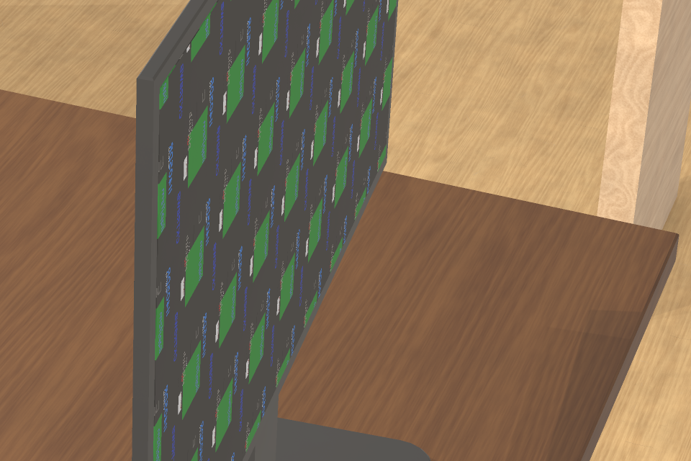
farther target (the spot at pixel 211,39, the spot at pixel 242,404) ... The spot at pixel 242,404
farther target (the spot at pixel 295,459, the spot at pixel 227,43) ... The spot at pixel 295,459
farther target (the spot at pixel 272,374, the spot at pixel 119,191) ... The spot at pixel 119,191
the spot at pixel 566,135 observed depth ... 341 cm
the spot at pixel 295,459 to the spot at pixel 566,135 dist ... 182 cm
